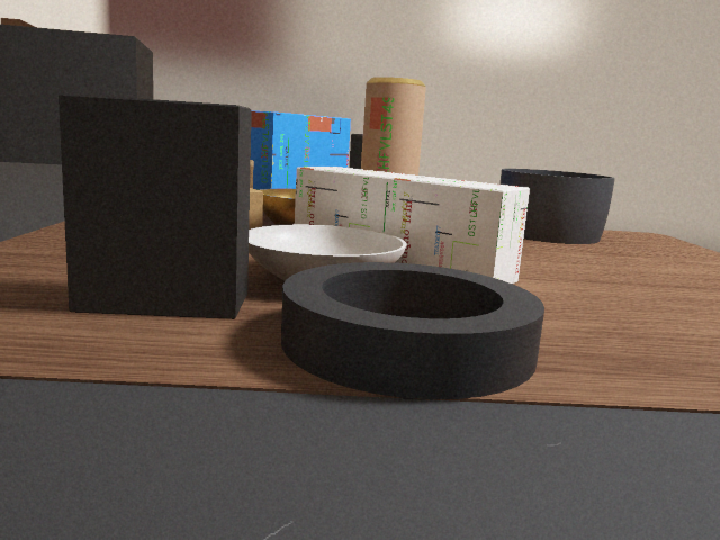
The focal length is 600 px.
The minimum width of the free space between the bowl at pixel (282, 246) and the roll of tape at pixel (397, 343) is 0.6 cm.
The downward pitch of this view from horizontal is 13 degrees.
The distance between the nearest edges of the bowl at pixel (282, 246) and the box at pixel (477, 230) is 0.5 cm.
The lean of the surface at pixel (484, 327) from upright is 88 degrees.
